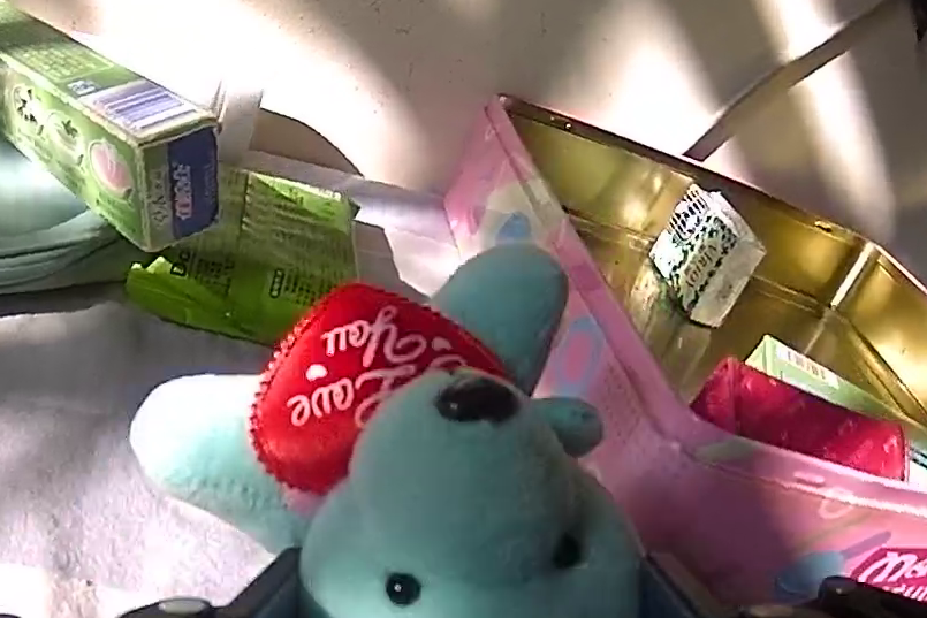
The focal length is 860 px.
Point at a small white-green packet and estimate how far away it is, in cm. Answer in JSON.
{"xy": [709, 252], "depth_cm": 47.0}
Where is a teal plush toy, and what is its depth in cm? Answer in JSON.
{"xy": [473, 540], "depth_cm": 10.9}
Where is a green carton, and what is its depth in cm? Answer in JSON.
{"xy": [70, 126], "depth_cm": 25.4}
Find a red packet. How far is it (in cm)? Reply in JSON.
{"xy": [802, 425], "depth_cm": 31.0}
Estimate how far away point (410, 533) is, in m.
0.110
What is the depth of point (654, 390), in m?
0.243
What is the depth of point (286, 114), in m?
0.448
